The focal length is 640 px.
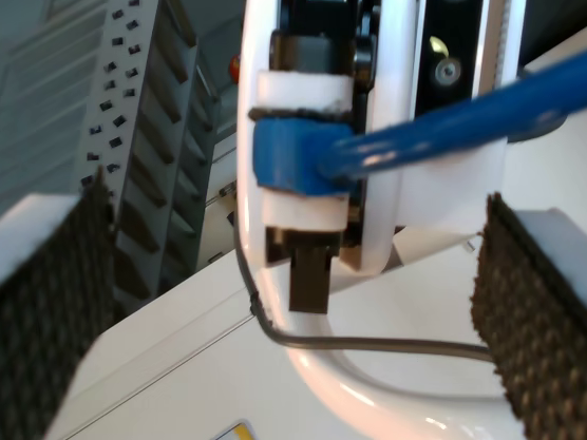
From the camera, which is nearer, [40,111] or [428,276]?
[428,276]

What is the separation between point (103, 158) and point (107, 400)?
1993 mm

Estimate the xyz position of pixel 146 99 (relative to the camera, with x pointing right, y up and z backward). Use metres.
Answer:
(-0.841, 0.689, -3.714)

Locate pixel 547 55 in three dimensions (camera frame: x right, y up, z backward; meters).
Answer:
(0.710, 0.461, -1.784)

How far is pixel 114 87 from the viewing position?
361.1cm

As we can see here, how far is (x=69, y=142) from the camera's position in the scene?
11.958 feet

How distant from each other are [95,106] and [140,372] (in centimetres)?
218.1

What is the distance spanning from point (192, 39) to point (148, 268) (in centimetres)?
157.5

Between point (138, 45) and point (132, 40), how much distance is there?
0.161 feet

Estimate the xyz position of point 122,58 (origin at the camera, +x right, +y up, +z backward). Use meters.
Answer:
(-0.954, 0.906, -3.647)

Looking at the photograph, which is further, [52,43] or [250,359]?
[52,43]

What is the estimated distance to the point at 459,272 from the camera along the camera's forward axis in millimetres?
1617

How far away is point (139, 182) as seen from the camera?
379.6 centimetres

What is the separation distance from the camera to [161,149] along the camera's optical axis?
4.115 meters

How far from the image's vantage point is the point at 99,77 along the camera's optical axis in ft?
11.893

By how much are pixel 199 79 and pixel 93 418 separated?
129.24 inches

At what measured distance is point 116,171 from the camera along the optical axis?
3526mm

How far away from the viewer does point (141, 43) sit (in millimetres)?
3664

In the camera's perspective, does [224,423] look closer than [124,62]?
Yes

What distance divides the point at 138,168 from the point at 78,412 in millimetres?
2117

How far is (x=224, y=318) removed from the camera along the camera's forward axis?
1.800 m
